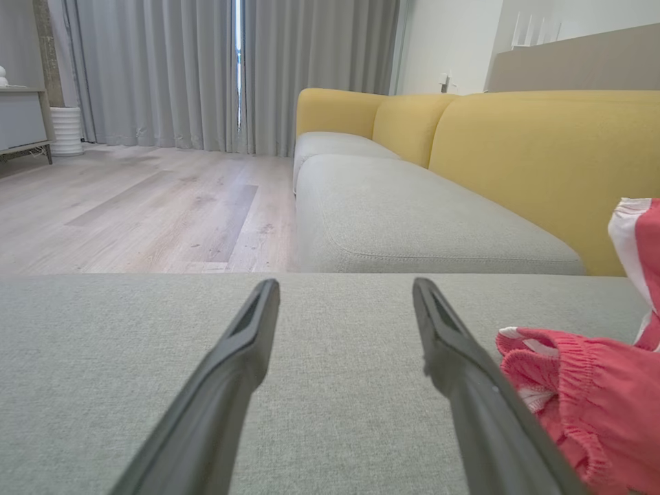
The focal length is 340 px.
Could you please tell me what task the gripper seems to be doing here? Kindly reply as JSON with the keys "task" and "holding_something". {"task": "picking up or tidying clothing on a sofa", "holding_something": false}
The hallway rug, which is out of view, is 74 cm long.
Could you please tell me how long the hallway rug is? The hallway rug is 74 cm long.
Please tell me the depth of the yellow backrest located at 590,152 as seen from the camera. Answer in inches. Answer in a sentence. The yellow backrest located at 590,152 has a depth from the camera of 28.7 inches.
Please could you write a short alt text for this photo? Open gripper over a grey and yellow sofa
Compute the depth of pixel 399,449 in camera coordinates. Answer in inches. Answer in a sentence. The z-distance from the camera to pixel 399,449 is 7.5 inches.
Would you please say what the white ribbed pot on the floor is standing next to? The white ribbed pot is next to a low cabinet, near the grey curtains.
